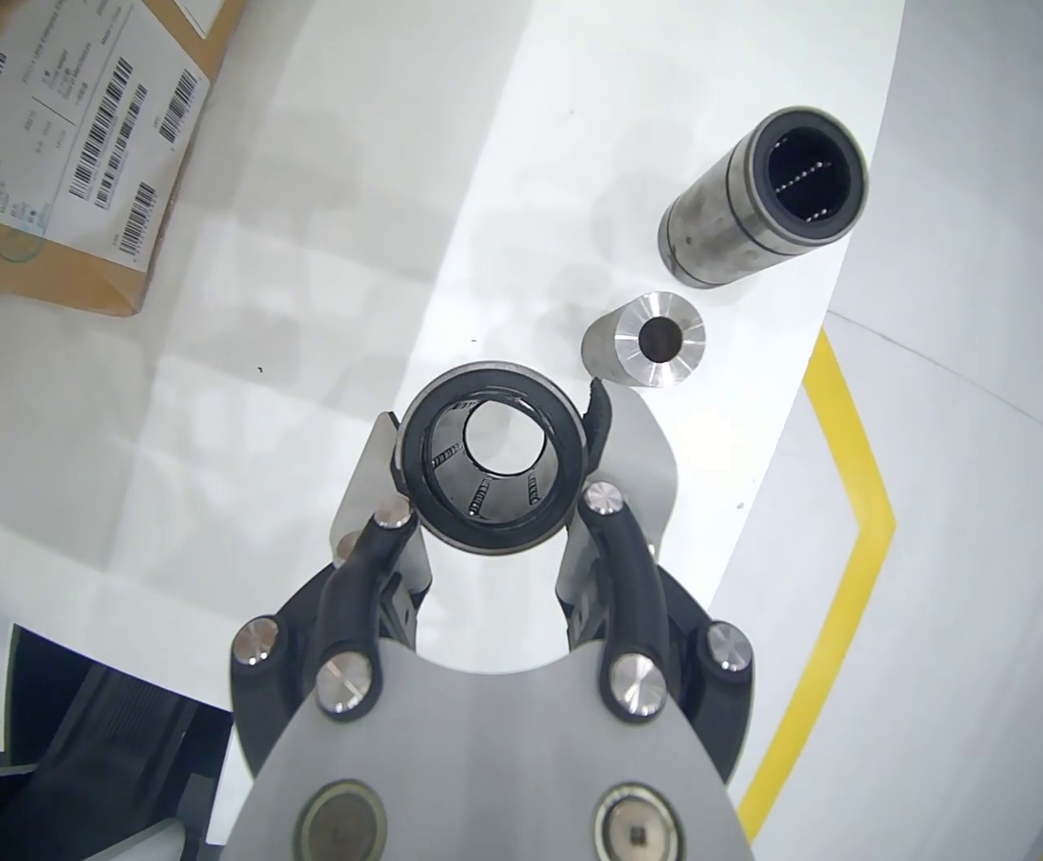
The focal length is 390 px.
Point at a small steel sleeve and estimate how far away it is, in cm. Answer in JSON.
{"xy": [644, 347], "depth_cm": 15.4}
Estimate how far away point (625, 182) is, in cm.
19.2
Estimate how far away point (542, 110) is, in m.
0.19
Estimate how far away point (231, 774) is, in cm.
41.0
